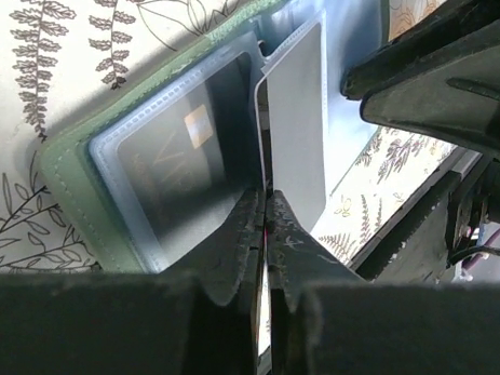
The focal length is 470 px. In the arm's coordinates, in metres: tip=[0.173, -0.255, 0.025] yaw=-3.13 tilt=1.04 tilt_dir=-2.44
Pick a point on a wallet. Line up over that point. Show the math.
Wallet: at (148, 169)
Going straight down, the gripper lands at: (222, 186)
Offset right in the picture: about -0.034 m
Offset up in the picture: about 0.017 m
Picture right, in the arm's axes = (cos(yaw), sin(yaw)) = (cos(-3.13), sin(-3.13)) = (-1.000, -0.012)
Picture up, in the arm's axes = (-sin(yaw), cos(yaw)) = (0.012, -1.000)
Move = offset right * picture right + offset up * picture up = -0.034 * (-1.000, -0.012) + 0.017 * (0.012, -1.000) = (0.034, -0.017) m
Target = tip + move = (0.173, -0.255) + (0.034, -0.017) = (0.207, -0.272) m
Distance to move = sqrt(0.034^2 + (-0.017)^2) = 0.038 m
Lined up to begin with (within 0.02 m)? 0.038 >= 0.02, so no
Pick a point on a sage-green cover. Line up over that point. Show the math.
Sage-green cover: at (75, 184)
Going straight down, the gripper lands at: (222, 186)
Offset right in the picture: about -0.054 m
Offset up in the picture: about 0.019 m
Picture right, in the arm's axes = (cos(yaw), sin(yaw)) = (cos(-3.13), sin(-3.13)) = (-1.000, -0.012)
Picture up, in the arm's axes = (-sin(yaw), cos(yaw)) = (0.012, -1.000)
Move = offset right * picture right + offset up * picture up = -0.054 * (-1.000, -0.012) + 0.019 * (0.012, -1.000) = (0.054, -0.018) m
Target = tip + move = (0.173, -0.255) + (0.054, -0.018) = (0.227, -0.273) m
Distance to move = sqrt(0.054^2 + (-0.018)^2) = 0.057 m
Lined up to begin with (within 0.02 m)? 0.057 >= 0.02, so no
